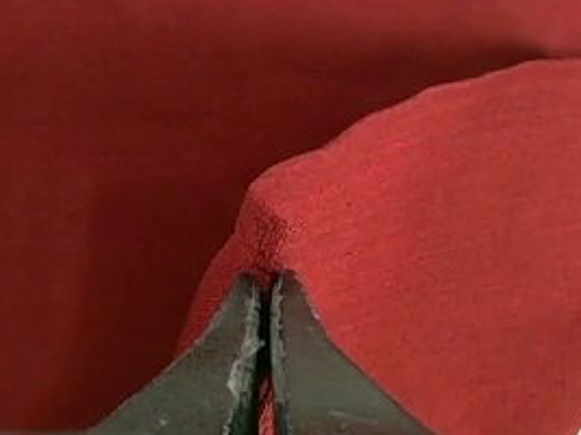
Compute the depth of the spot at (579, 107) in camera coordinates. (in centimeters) 31.8
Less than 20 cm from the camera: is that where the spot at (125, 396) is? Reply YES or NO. NO
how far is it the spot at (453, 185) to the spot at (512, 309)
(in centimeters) 6.8
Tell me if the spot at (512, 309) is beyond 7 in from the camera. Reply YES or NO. YES
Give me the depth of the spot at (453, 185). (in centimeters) 28.4
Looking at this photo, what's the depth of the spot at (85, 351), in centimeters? 23.5
